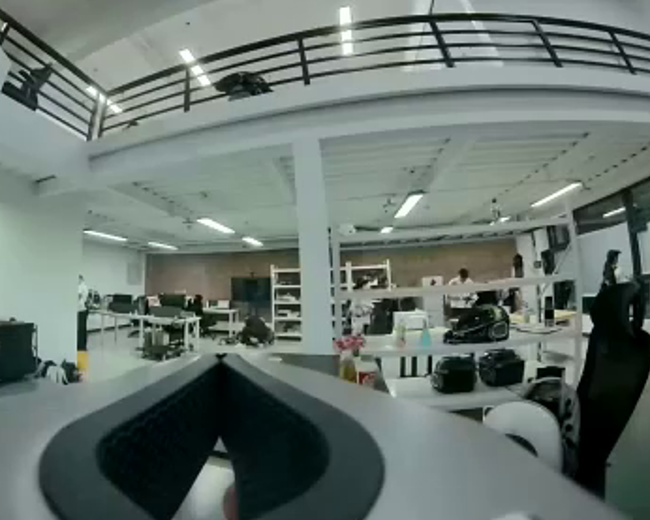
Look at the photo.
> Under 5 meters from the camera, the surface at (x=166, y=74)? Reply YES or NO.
YES
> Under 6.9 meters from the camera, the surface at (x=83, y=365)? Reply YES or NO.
YES
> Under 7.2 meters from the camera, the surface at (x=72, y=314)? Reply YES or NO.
YES
